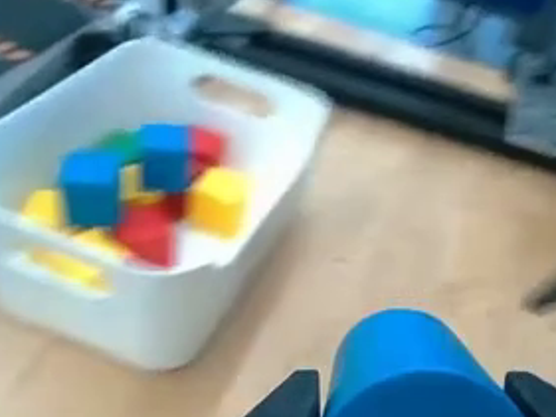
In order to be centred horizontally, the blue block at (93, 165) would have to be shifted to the right.
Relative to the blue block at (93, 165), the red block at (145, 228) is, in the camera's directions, 0.021 metres right, 0.031 metres down and 0.020 metres forward.
